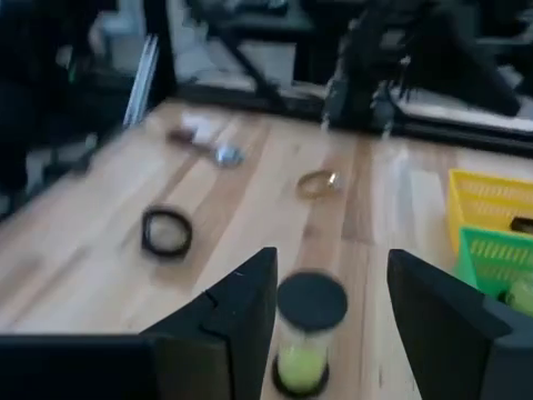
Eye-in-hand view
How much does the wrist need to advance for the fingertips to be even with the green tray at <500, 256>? 22.6 cm ahead.
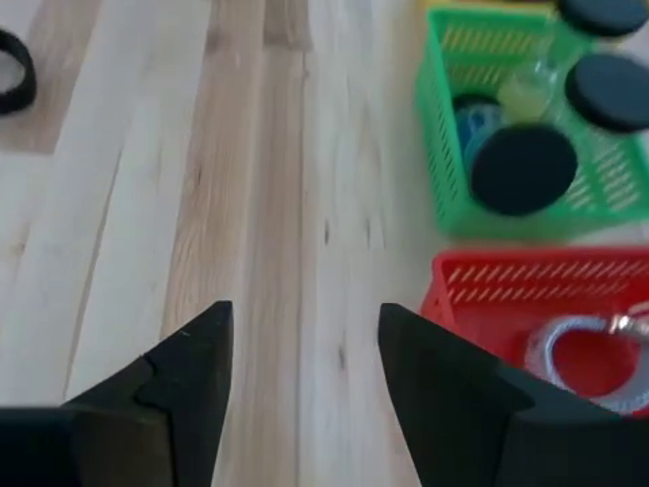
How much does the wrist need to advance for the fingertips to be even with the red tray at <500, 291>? 12.6 cm ahead.
